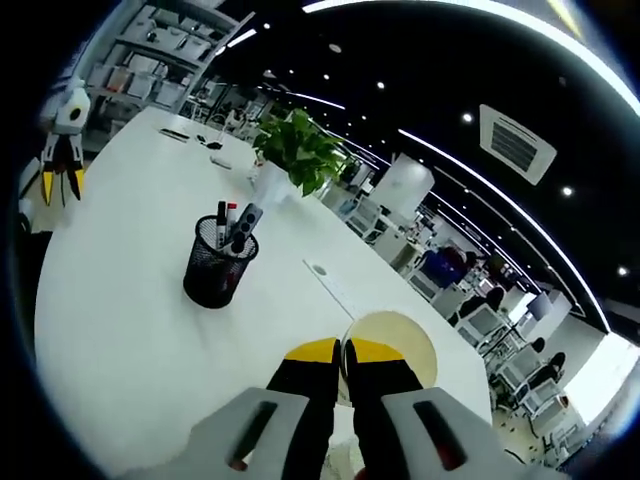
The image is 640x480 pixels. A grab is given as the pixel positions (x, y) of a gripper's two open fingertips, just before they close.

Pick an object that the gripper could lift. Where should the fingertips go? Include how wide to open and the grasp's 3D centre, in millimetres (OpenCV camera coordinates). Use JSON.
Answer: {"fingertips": [[185, 236], [243, 276]], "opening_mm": 90, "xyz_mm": [-145, 13, 217]}

